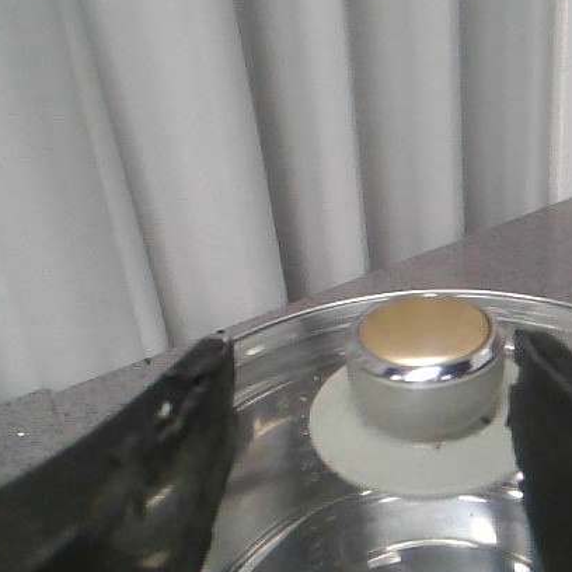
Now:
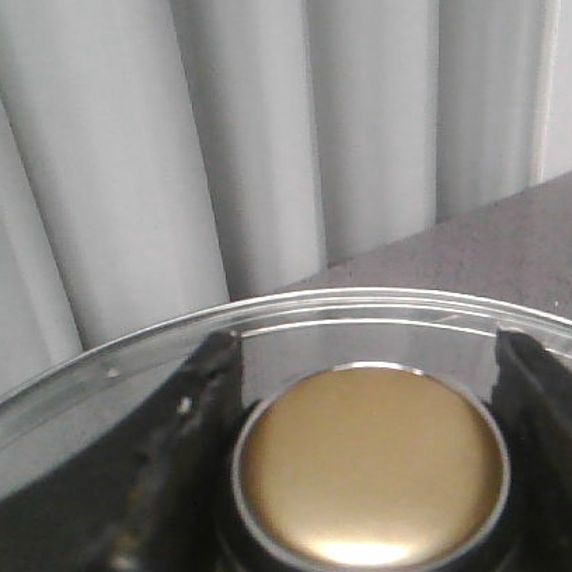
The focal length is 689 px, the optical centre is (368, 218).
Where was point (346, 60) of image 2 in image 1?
[385, 92]
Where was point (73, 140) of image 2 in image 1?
[165, 156]
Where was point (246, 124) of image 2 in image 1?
[301, 145]
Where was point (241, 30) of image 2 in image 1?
[299, 66]
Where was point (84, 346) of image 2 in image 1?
[168, 337]
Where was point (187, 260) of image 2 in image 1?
[254, 261]
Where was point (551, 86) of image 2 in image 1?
[565, 114]
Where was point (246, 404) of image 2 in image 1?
on the gripper
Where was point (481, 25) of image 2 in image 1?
[499, 62]
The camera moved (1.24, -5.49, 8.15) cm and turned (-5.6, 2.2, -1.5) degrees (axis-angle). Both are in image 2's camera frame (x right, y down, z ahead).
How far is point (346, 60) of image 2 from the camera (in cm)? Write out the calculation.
In image 1: (385, 92)
Lens distortion: small
Corrected for the turn = (385, 92) rotated by (5.6, -2.2, 1.5) degrees = (363, 21)
Disparity in y = 21 - 60 = -39 px
Pixels from centre = 21 - 218 = -197 px
Depth = (focal length * move down - pixels from centre * move ahead) / disparity = (689 * (-5.49) - (-197) * 8.15) / (-39) = (-3782.61 - (-1605.55)) / (-39) = -2177.06 / (-39) = 55.8 cm
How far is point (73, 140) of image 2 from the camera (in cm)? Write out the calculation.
In image 1: (165, 156)
Lens distortion: small
Corrected for the turn = (165, 156) rotated by (5.6, -2.2, 1.5) degrees = (135, 80)
Disparity in x = 135 - 73 = 62 px
Pixels from centre = 135 - 368 = -233 px
Depth = (focal length * move right - pixels from centre * move ahead) / disparity = (689 * 1.24 - (-233) * 8.15) / 62 = (854.36 - (-1898.95)) / 62 = 2753.31 / 62 = 44.4 cm
